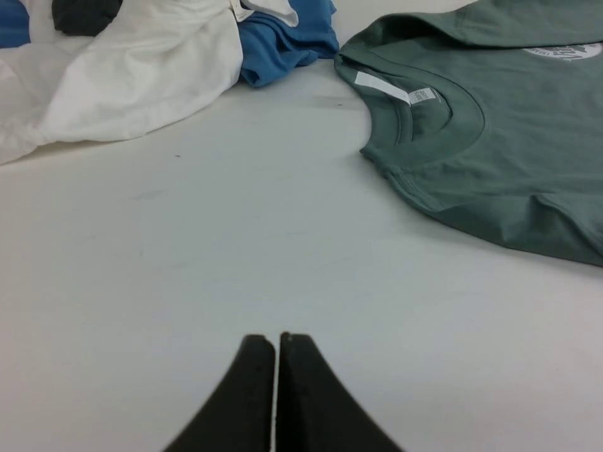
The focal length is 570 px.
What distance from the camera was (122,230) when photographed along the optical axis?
13.27 inches

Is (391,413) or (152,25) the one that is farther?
(152,25)

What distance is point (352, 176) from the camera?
38.7 centimetres

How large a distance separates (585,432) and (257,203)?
0.213 m

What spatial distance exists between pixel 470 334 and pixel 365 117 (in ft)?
0.697

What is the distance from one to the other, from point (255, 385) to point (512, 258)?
0.272m

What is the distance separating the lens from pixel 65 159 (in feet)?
1.282

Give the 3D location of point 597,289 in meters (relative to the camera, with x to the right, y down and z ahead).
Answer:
(0.159, 0.034, 0.317)

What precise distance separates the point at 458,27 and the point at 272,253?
34.2 cm

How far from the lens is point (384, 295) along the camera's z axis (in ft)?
1.004

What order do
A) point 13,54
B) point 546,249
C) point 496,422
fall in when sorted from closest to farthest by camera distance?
point 496,422
point 546,249
point 13,54

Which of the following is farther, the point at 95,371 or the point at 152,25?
the point at 152,25

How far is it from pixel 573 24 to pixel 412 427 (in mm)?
484

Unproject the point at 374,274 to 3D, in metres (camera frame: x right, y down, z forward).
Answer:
(0.040, 0.027, 0.318)

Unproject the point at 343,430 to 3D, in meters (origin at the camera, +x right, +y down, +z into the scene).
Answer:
(0.006, 0.028, 0.079)

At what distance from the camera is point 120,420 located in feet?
0.803

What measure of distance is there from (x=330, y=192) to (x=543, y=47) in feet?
0.966

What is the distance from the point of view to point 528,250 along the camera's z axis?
1.101 feet

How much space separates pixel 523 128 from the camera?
0.431 m

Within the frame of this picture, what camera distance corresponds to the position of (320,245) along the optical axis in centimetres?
33.4

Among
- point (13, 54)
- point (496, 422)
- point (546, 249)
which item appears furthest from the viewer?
point (13, 54)

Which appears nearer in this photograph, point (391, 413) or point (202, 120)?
point (391, 413)

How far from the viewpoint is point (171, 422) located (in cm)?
24.5
